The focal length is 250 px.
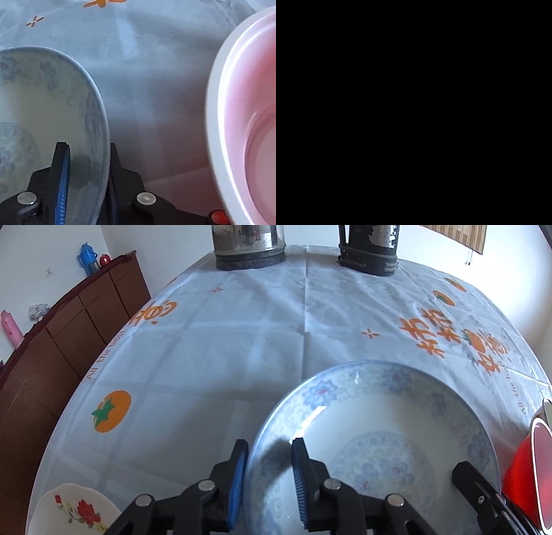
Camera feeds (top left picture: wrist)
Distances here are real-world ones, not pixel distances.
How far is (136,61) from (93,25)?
0.06 m

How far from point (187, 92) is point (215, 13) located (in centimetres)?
7.7

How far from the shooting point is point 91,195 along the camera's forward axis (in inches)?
3.68

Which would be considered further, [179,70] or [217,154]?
[179,70]

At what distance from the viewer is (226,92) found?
0.273 ft

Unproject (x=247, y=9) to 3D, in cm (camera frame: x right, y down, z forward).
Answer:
(9.0, -7.5, 17.0)

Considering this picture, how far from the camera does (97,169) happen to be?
0.329ft

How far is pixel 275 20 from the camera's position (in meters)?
0.09

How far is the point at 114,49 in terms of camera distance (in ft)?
0.58

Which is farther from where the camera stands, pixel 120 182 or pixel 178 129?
pixel 178 129

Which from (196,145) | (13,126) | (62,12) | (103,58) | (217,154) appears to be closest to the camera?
(217,154)

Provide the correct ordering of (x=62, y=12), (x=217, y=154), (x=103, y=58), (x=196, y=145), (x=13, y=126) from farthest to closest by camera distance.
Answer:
1. (x=62, y=12)
2. (x=103, y=58)
3. (x=13, y=126)
4. (x=196, y=145)
5. (x=217, y=154)

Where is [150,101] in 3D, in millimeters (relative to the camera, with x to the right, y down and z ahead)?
(7, -7, 148)

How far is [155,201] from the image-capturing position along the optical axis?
80mm

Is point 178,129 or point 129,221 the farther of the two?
point 178,129

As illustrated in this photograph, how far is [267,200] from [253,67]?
6.3cm

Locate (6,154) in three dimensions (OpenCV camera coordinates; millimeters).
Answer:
(-82, 29, 140)

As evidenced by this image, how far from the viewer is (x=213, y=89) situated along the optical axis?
8.4cm

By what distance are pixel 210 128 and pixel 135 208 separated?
0.114ft

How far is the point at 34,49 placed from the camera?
14.8 centimetres

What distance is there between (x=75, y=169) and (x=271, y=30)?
0.12m

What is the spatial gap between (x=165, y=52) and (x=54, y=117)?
84 mm

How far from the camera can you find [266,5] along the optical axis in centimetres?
16.9
